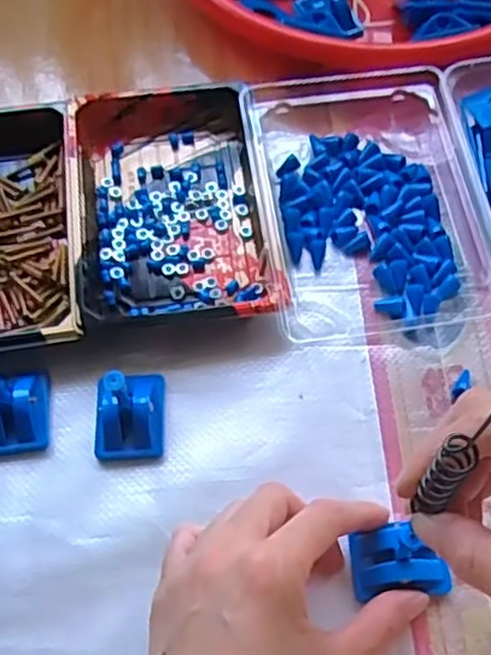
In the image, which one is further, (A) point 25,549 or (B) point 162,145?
(B) point 162,145

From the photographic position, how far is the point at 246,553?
0.287m

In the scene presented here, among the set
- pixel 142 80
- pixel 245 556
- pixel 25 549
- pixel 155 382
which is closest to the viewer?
pixel 245 556

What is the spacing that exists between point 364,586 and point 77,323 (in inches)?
7.56

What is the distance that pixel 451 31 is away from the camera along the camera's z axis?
0.468m

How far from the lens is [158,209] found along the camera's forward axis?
443mm

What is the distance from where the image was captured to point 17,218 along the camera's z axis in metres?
0.447

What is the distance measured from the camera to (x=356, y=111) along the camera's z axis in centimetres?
47.6

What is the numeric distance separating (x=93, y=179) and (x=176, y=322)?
112mm

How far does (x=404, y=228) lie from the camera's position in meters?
0.424

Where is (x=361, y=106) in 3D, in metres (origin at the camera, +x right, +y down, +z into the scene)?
(0.073, -0.138, 0.475)

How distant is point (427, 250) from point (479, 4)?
0.181 metres

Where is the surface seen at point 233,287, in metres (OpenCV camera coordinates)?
(-0.006, -0.022, 0.416)

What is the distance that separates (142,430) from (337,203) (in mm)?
175

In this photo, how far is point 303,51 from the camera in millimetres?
476

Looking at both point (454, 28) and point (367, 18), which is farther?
point (367, 18)

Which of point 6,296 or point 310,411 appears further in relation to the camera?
point 6,296

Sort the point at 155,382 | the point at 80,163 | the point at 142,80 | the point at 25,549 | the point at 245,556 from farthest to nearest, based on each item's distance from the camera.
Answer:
1. the point at 142,80
2. the point at 80,163
3. the point at 155,382
4. the point at 25,549
5. the point at 245,556

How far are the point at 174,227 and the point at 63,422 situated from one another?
129 mm

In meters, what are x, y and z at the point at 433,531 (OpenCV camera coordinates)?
(0.067, 0.072, 0.258)

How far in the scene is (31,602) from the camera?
0.340 meters

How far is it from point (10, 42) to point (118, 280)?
8.84 inches

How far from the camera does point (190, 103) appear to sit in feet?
1.550
